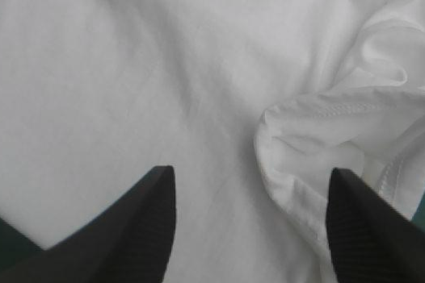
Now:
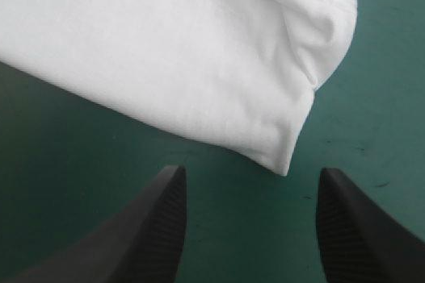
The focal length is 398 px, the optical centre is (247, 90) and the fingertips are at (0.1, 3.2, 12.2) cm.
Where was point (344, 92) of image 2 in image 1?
out of view
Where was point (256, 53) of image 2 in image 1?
out of view
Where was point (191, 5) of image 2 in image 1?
[226, 215]
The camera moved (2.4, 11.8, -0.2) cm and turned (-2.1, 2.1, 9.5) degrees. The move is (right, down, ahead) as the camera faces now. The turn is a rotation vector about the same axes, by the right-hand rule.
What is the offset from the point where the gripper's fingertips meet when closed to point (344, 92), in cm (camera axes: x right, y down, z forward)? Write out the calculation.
In image 1: out of view, so can't triangulate
Depth ≈ 23.5 cm
Right of the camera = (x - centre x) × depth / focal length = (344 - 247) × 23.5 / 398 = 5.7 cm
Down from the camera = (y - centre y) × depth / focal length = (92 - 90) × 23.5 / 398 = 0.1 cm
Offset = (right, down, depth) - fingertips = (5.7, 0.1, 23.5) - (0.1, 3.2, 12.2) = (5.6, -3.1, 11.3) cm
Between the fingers? no
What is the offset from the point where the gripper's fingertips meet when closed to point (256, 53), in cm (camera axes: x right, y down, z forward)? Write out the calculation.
In image 1: out of view, so can't triangulate
Depth ≈ 23.3 cm
Right of the camera = (x - centre x) × depth / focal length = (256 - 247) × 23.3 / 398 = 0.5 cm
Down from the camera = (y - centre y) × depth / focal length = (53 - 90) × 23.3 / 398 = -2.2 cm
Offset = (right, down, depth) - fingertips = (0.5, -2.2, 23.3) - (0.1, 3.2, 12.2) = (0.4, -5.4, 11.1) cm
Between the fingers? no
